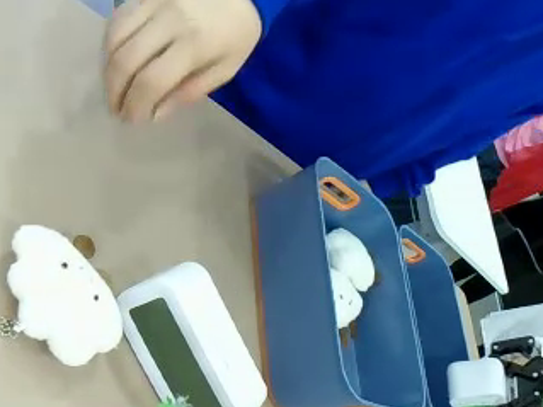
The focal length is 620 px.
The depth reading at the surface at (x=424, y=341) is 922 mm.
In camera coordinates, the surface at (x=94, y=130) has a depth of 539 mm.
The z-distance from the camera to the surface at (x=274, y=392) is 608 mm.
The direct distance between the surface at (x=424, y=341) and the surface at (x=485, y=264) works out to 818 mm.
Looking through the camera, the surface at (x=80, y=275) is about 420 mm away.
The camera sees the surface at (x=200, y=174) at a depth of 648 mm.
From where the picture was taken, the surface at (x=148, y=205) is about 567 mm away.
